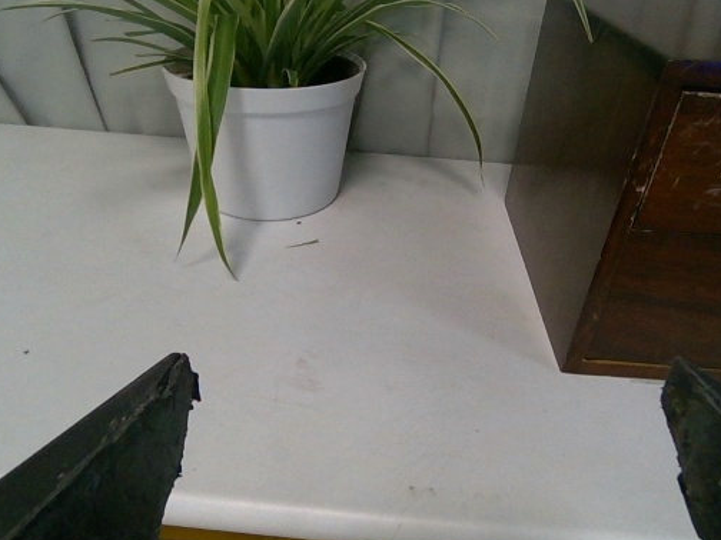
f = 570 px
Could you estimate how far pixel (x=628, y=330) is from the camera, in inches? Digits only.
14
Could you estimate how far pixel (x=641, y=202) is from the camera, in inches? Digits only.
12
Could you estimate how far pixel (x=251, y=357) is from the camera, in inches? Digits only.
16
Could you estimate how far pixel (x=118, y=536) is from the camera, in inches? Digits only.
3
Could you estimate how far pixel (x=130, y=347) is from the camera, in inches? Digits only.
16
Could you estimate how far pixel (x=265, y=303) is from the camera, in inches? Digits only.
18
